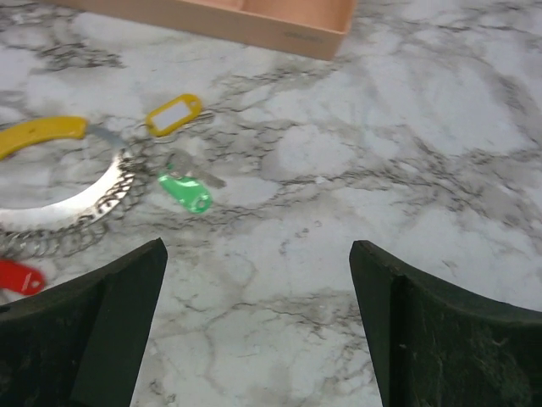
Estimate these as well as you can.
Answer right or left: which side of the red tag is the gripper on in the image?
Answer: right
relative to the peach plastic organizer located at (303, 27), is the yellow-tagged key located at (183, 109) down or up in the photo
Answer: down
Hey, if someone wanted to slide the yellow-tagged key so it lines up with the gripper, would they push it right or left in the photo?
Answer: right
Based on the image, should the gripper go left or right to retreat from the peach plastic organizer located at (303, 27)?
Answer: left
